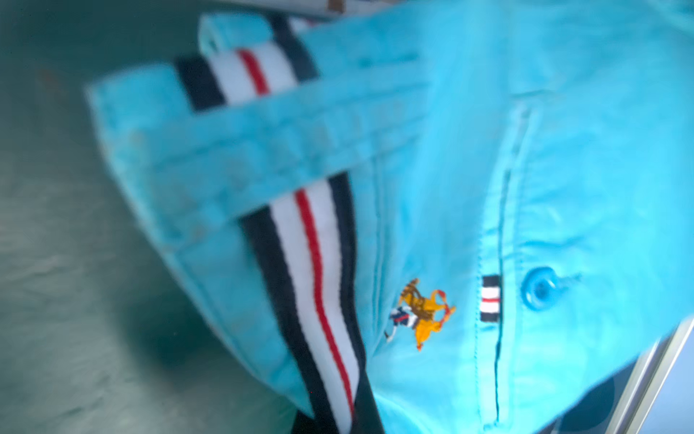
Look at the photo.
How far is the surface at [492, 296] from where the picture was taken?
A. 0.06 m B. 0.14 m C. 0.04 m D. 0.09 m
D. 0.09 m
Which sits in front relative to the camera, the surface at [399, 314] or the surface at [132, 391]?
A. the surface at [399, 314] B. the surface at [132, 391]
B. the surface at [132, 391]
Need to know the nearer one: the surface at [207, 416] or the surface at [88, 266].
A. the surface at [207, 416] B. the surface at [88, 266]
B. the surface at [88, 266]
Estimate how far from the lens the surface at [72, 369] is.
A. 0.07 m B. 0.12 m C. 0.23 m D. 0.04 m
A. 0.07 m
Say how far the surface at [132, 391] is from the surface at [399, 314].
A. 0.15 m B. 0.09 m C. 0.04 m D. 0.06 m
B. 0.09 m
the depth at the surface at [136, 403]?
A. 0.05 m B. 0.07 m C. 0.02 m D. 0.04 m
B. 0.07 m
